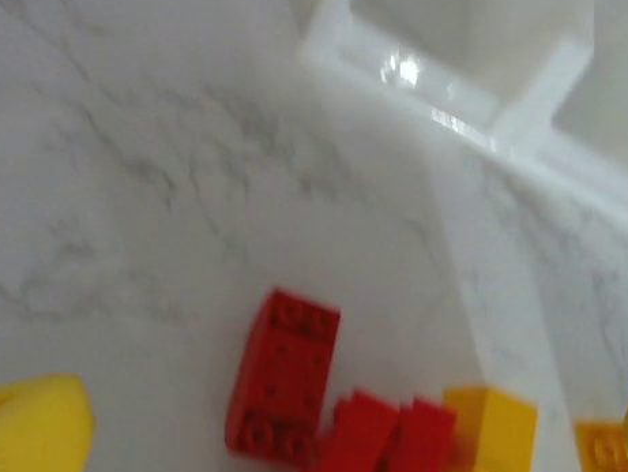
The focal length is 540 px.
- Tell me if the marble bench at (x=96, y=160) is beyond 6 inches from the camera. Answer yes or no.
- Yes
- What's the depth to the spot at (x=571, y=213)? Round it.
- 13 inches
- From where the camera stands, is the yellow lego at (x=491, y=439) or the spot at (x=452, y=115) closer?
- The yellow lego at (x=491, y=439)
